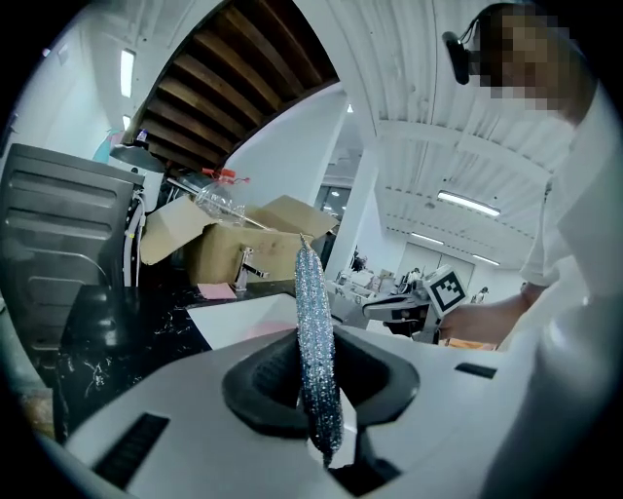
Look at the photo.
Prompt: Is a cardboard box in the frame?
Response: Yes.

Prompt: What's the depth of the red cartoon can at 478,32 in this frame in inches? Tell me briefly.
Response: I don't see the red cartoon can anywhere in the frame.

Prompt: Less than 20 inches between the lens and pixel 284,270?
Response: No.

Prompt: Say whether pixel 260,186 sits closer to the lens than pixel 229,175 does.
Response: No.

